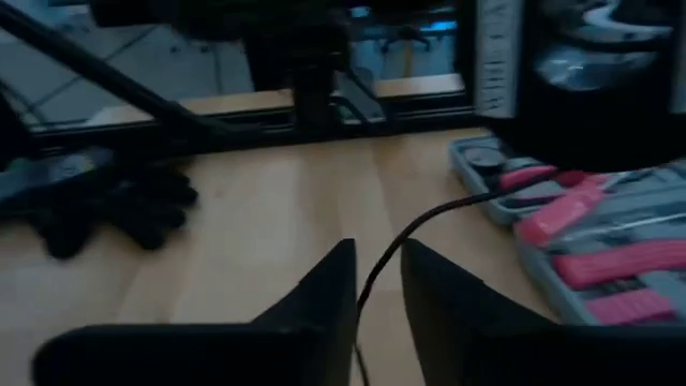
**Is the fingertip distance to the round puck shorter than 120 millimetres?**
nope

